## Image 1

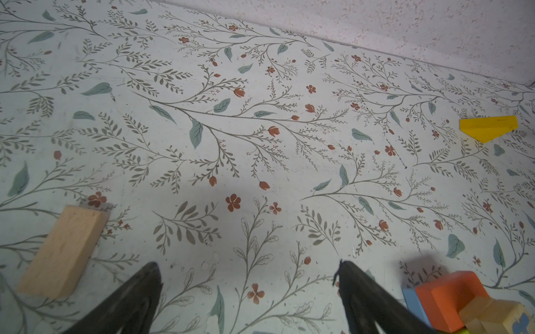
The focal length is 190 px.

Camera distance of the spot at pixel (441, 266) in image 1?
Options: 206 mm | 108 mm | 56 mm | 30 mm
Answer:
206 mm
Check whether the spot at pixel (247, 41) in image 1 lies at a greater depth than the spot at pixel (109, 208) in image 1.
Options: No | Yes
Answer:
Yes
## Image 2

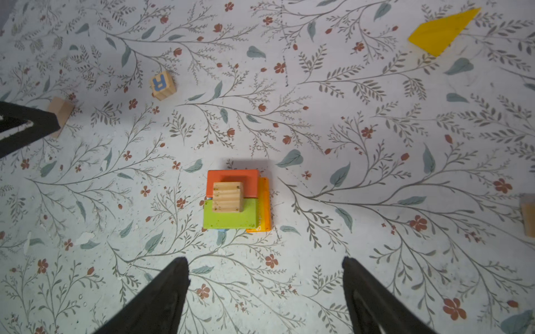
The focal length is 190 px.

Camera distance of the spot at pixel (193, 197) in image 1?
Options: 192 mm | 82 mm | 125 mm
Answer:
192 mm
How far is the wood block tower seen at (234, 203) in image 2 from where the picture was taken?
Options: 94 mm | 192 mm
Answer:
192 mm
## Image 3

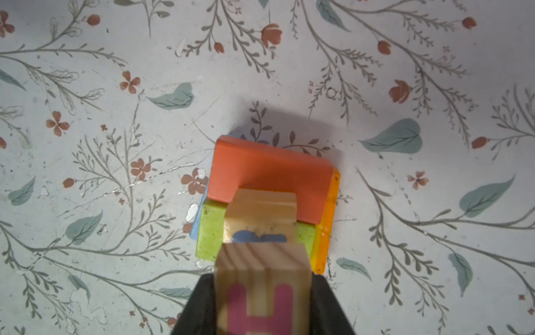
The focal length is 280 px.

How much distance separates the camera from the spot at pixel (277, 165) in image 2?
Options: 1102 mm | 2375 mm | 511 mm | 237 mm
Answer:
237 mm
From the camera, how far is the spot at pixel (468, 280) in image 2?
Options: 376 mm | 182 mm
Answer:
182 mm
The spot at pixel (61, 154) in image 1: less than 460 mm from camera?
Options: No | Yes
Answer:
Yes
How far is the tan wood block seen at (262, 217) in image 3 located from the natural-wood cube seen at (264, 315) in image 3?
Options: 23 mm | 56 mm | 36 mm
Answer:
36 mm
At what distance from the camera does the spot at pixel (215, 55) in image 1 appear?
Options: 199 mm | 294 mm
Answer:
294 mm
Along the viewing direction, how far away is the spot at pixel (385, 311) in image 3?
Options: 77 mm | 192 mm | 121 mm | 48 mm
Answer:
192 mm
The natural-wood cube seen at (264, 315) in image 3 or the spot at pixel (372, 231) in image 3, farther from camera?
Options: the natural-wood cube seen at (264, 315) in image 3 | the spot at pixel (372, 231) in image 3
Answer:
the spot at pixel (372, 231) in image 3
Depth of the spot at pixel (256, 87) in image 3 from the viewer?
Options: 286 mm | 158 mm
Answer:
158 mm
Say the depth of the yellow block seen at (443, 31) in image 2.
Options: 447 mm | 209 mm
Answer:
209 mm
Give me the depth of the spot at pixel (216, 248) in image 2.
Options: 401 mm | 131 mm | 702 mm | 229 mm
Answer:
229 mm
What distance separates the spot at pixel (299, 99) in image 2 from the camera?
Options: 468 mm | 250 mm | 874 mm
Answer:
250 mm
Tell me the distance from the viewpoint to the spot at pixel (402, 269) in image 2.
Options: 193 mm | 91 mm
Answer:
193 mm
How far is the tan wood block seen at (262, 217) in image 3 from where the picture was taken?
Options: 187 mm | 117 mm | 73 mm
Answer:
117 mm
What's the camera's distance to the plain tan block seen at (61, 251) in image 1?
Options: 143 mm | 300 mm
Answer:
143 mm
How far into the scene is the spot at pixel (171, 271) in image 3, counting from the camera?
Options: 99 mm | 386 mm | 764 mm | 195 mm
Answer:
195 mm
